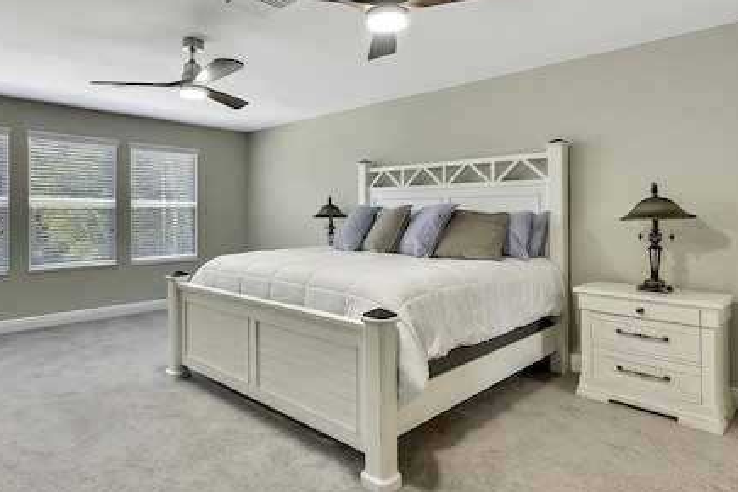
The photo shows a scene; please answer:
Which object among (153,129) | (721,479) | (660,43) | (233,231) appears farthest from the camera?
(233,231)

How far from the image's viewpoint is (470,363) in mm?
2745

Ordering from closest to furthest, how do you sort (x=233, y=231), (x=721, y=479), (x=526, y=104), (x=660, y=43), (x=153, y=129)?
(x=721, y=479) → (x=660, y=43) → (x=526, y=104) → (x=153, y=129) → (x=233, y=231)

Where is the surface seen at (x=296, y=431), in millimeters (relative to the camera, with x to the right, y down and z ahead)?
(-406, 988, 2615)

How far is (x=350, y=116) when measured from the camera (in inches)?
204

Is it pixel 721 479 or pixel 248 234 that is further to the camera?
pixel 248 234

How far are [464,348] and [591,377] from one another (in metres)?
1.09

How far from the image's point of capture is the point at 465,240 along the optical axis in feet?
11.5

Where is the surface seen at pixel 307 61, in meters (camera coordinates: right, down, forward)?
(-0.47, -1.40, 3.49)

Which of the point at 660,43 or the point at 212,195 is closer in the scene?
the point at 660,43

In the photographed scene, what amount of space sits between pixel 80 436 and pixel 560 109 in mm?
3834

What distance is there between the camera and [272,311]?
260cm

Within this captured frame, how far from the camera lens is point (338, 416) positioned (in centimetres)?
233

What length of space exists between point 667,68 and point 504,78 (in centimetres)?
112

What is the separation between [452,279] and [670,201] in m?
1.54

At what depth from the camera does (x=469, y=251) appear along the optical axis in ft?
11.3

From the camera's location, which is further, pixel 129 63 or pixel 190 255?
pixel 190 255

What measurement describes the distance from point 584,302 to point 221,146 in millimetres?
4712

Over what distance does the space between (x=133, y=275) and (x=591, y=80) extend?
16.2ft

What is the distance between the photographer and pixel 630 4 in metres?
2.71

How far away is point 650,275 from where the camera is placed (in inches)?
134

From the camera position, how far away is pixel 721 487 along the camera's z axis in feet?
7.56

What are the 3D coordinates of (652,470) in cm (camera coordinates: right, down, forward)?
(126, 101, 242)
